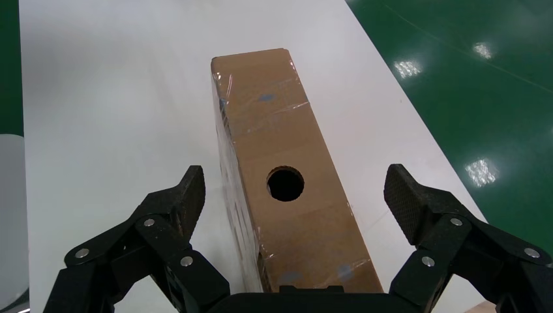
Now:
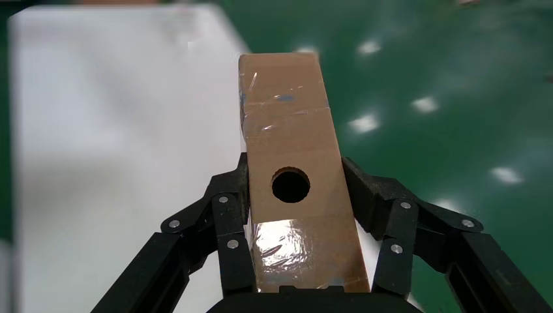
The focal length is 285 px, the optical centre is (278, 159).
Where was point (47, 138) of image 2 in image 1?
[67, 13]
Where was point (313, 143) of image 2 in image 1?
moved
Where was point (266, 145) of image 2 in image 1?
moved
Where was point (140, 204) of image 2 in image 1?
[174, 94]
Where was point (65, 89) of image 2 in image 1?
out of view
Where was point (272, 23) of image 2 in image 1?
out of view
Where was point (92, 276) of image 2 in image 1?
[119, 169]
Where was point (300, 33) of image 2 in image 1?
out of view
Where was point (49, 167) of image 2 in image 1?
[70, 45]
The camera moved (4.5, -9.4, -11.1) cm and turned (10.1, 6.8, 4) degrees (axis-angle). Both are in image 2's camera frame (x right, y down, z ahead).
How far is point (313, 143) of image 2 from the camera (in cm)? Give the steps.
Same point in image 1: it moved, so can't triangulate
Estimated depth ≈ 15.4 cm
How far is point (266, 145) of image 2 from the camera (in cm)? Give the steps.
Same point in image 1: it moved, so can't triangulate
Estimated depth ≈ 15.2 cm
